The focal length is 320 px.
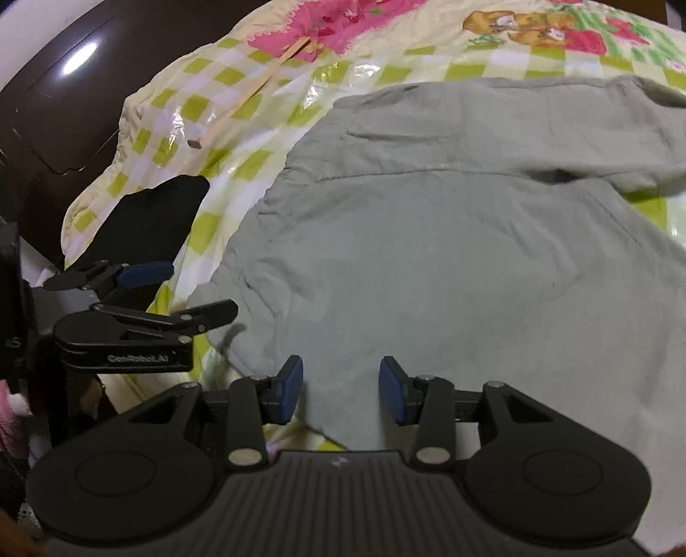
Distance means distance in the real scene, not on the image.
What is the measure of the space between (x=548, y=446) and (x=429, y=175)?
216 mm

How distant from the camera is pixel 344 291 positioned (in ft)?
0.71

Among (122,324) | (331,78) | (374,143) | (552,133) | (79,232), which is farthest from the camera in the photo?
(79,232)

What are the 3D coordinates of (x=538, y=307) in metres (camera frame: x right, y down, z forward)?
(0.109, 0.011, 0.149)

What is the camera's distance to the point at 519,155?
0.19 meters

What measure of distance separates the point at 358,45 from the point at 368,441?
27.66 inches

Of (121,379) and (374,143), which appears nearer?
(374,143)

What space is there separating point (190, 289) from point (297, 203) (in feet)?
0.50

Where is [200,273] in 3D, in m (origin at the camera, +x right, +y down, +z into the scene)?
(-0.153, -0.016, 0.333)

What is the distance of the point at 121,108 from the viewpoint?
620 mm

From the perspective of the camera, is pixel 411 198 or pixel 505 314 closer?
pixel 505 314

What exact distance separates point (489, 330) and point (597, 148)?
20.4cm

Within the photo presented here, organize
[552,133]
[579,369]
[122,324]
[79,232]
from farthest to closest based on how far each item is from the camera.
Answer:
1. [79,232]
2. [552,133]
3. [122,324]
4. [579,369]

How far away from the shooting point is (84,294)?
17.6 centimetres

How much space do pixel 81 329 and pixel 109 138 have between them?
0.80m

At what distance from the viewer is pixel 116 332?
147mm

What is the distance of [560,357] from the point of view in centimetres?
13.4

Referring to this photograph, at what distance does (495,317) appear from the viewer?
0.516 ft

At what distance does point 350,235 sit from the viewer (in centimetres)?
24.0

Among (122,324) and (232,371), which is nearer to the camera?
(122,324)

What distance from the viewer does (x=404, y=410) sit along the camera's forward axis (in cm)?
9.1

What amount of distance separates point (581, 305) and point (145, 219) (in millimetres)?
525

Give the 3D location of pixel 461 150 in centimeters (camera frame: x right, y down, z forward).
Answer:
(9.7, -10.9, 22.3)
